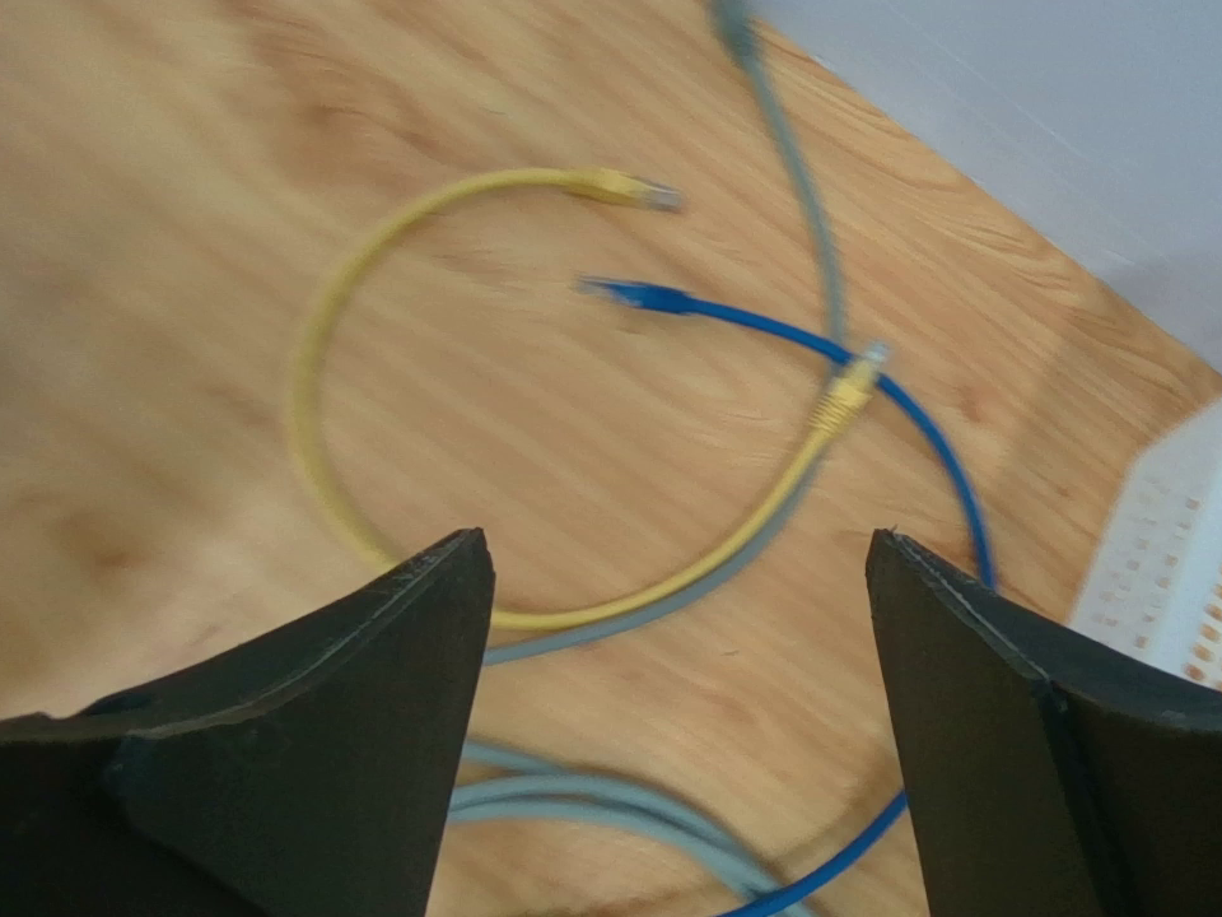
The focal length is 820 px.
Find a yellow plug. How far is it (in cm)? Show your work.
Location: (609, 186)
Edge pixels: (570, 176), (680, 202)
Size in the image = sqrt((680 - 570)^2 + (202 - 176)^2) = 113 px
True size ≈ 4.6 cm
Distance = focal length * true size / size in the image = 820 * 4.6 / 113 = 33.4 cm
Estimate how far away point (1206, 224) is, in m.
0.32
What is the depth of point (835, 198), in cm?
35.5
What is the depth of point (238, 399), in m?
0.30
